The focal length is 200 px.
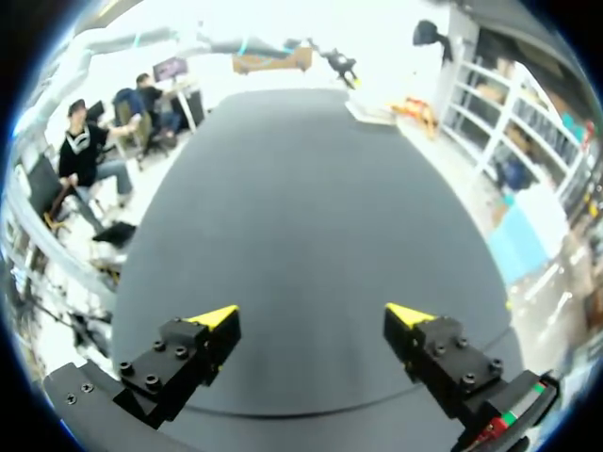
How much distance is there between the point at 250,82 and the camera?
1975 millimetres

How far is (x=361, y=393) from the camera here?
0.168 m

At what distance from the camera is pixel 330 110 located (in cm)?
61.9

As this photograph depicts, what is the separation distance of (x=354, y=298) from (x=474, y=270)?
0.239 metres

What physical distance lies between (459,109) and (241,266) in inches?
150.88

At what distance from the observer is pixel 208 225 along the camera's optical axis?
29.3cm

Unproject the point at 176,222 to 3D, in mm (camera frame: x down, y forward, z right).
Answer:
(-21, 293, -234)

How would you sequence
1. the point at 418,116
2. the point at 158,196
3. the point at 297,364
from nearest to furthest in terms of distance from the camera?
1. the point at 297,364
2. the point at 158,196
3. the point at 418,116

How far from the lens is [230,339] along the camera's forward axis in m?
0.092

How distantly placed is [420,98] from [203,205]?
143.23 inches

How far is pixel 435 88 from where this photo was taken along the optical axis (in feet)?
7.108

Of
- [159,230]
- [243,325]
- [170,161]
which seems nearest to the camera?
[243,325]

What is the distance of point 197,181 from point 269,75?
2521mm

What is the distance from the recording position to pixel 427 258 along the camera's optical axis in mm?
279

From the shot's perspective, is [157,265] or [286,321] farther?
[157,265]

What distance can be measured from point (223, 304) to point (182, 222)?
171 mm

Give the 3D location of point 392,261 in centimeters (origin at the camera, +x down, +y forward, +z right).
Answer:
(3.9, 27.3, 11.8)

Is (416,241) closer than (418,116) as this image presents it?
Yes

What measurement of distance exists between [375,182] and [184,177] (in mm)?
410

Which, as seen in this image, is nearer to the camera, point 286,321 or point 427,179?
point 286,321

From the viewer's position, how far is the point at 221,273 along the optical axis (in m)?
0.248

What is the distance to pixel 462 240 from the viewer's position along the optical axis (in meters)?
0.304

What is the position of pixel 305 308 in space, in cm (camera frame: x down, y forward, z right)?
(8.8, 22.9, -0.6)
